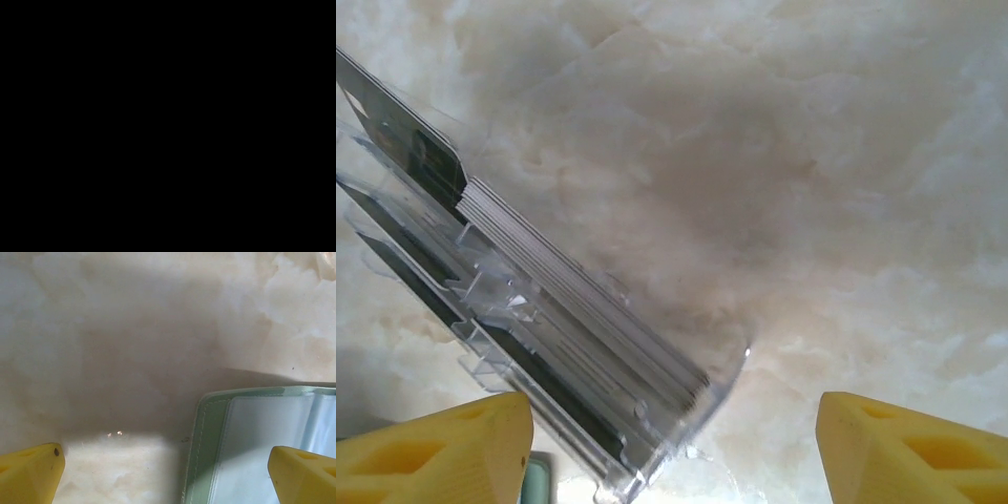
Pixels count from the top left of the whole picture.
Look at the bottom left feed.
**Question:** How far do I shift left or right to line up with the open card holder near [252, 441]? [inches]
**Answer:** 2.0in right, roughly.

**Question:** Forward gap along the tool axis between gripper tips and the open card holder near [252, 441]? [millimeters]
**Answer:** Still 23mm.

